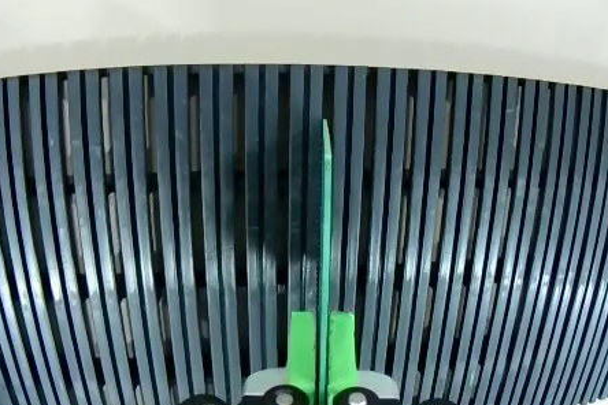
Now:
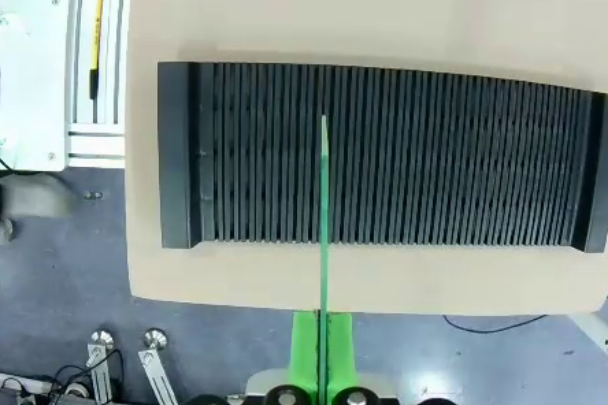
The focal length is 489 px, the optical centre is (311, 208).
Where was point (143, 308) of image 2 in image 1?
hidden
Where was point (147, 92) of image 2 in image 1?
out of view
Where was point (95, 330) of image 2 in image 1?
hidden
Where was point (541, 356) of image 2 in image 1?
hidden
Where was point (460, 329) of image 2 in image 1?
hidden
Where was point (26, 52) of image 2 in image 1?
out of view
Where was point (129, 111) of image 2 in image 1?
out of view
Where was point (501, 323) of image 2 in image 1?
hidden
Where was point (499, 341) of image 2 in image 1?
hidden
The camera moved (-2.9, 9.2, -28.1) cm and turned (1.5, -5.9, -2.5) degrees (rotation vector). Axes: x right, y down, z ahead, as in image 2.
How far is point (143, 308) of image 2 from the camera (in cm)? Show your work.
Match in image 1: hidden, so can't triangulate
Estimated depth: about 149.2 cm
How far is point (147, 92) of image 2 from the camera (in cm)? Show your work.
Match in image 1: out of view, so can't triangulate
Estimated depth: about 46.9 cm
